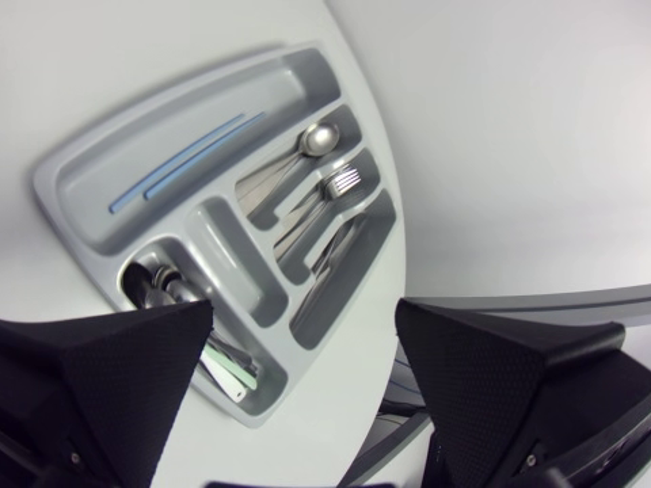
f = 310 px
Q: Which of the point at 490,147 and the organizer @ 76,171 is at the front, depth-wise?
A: the organizer @ 76,171
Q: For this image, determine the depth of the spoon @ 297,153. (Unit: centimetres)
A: 35.8 centimetres
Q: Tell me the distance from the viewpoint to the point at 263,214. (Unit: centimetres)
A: 29.4 centimetres
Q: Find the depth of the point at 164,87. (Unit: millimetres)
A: 231 millimetres
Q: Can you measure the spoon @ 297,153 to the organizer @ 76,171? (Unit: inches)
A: 9.8 inches
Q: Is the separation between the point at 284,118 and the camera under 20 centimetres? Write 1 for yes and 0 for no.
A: 0
